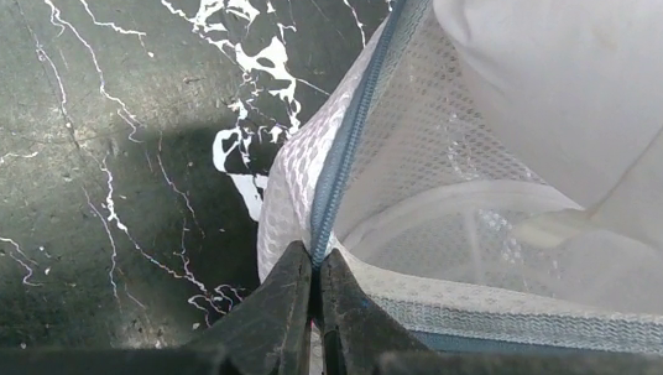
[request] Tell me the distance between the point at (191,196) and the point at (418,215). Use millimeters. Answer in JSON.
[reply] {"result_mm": 101}
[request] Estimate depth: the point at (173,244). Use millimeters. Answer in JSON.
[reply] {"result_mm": 234}
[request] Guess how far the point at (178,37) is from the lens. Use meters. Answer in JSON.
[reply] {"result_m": 0.244}
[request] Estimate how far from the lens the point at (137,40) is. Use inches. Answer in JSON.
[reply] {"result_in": 9.2}
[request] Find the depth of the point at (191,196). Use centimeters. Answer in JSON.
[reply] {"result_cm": 24.0}
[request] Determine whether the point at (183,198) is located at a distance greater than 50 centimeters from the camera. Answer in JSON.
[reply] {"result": false}
